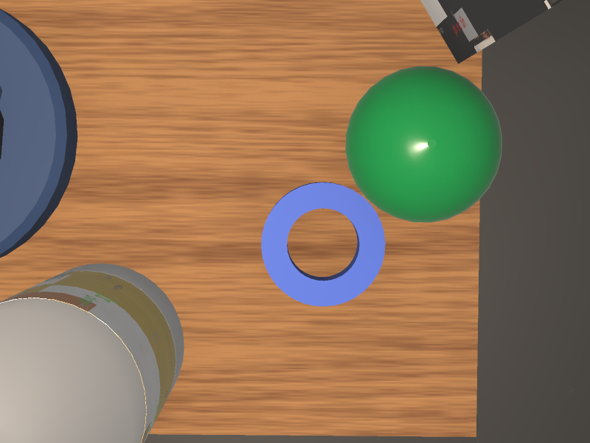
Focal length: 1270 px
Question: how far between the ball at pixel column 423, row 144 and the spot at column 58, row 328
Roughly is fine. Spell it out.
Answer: eighteen centimetres

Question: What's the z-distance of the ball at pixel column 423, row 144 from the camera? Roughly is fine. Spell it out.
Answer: fifty-one centimetres

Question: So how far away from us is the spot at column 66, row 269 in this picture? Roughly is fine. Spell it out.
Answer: fifty-eight centimetres

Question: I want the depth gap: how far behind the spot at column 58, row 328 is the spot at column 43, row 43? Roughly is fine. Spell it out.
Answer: eighteen centimetres

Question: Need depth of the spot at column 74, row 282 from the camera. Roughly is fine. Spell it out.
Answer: forty-nine centimetres

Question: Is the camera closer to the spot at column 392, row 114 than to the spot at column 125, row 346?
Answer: no

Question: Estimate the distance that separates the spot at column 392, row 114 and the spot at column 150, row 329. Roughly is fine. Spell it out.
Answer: thirteen centimetres

